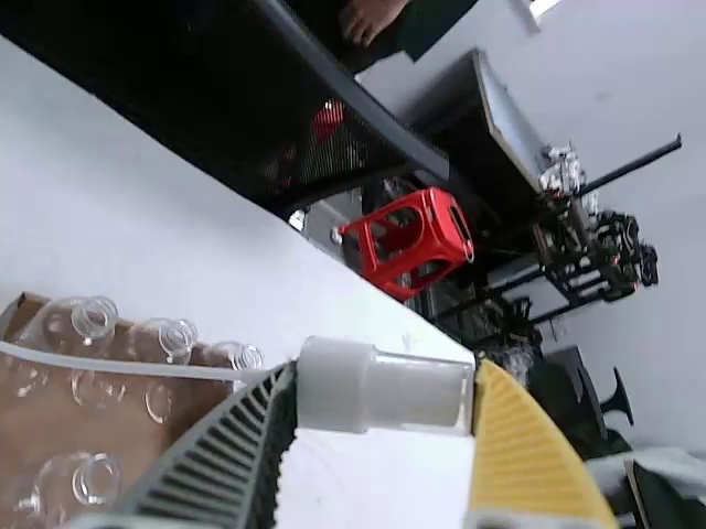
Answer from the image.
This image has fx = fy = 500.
Q: The surface at 701,289 — depth?
(A) 7.4 ft
(B) 3.5 ft
(C) 1.6 ft
(D) 0.8 ft
A: (A) 7.4 ft
Q: Can you tell if the surface at 254,83 is closer to the camera than the surface at 655,41?
(A) No
(B) Yes
A: (B) Yes
Q: If I drew a straight line from the surface at 343,207 to the surface at 665,51, how long would it be?
(A) 8.9 ft
(B) 4.9 ft
(C) 1.5 ft
(D) 2.7 ft
A: (B) 4.9 ft
Q: How far does the surface at 702,274 lie from the point of view of this shot?
(A) 21.9 ft
(B) 12.7 ft
(C) 7.4 ft
A: (C) 7.4 ft
Q: What depth does the camera see the surface at 343,207 at?
(A) 14.0 ft
(B) 3.6 ft
(C) 1.8 ft
(D) 7.1 ft
A: (D) 7.1 ft
Q: How far is the surface at 665,51 from where the picture was taken?
(A) 6.8 ft
(B) 11.8 ft
A: (A) 6.8 ft
Q: How far is the surface at 650,256 from where the picture was taken?
(A) 14.4 ft
(B) 7.0 ft
(C) 3.4 ft
(D) 29.8 ft
A: (B) 7.0 ft
